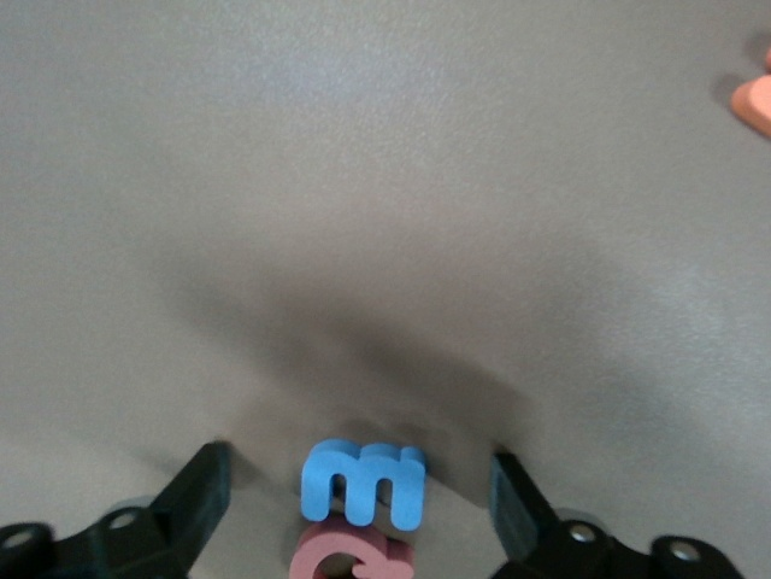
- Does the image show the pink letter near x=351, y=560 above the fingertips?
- No.
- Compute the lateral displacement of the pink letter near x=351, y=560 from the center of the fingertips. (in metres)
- That's 0.002 metres to the left.
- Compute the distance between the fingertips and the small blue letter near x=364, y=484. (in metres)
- The fingertips are 0.028 metres from the small blue letter near x=364, y=484.
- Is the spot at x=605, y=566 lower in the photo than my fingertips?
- Yes.
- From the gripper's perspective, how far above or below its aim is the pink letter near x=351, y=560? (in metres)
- Moving 0.023 metres down aligns it.
